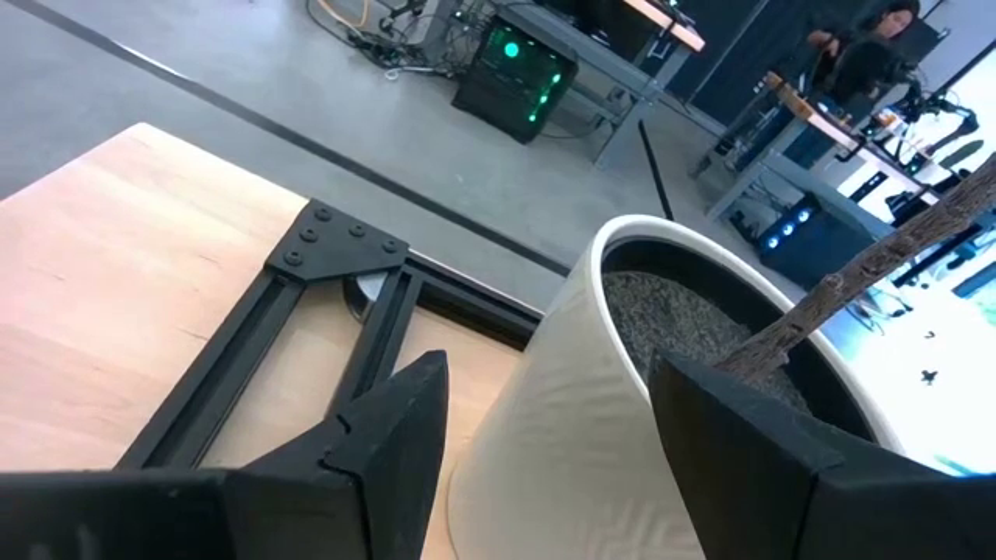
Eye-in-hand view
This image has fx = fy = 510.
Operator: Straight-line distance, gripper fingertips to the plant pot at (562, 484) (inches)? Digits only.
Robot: 2.1
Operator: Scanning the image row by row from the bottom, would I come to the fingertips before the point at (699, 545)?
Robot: no
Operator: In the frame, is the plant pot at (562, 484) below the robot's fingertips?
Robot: yes
